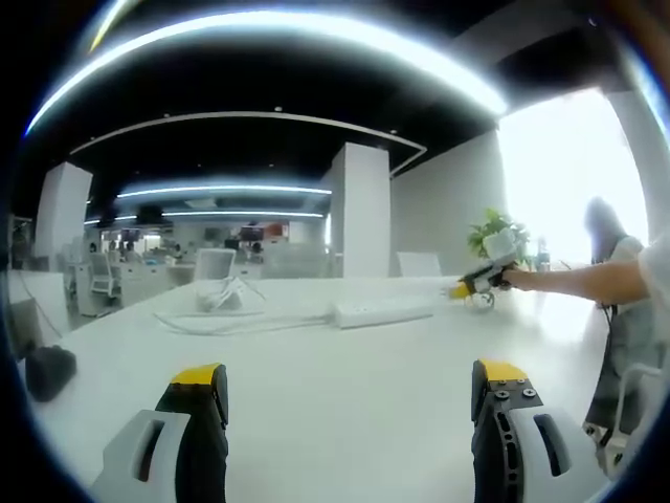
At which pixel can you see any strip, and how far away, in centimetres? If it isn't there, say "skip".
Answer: [384, 311], 36.3 cm
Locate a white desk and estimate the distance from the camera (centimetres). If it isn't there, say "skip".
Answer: [345, 388], 18.3 cm
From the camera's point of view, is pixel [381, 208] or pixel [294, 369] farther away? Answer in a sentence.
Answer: I think pixel [381, 208].
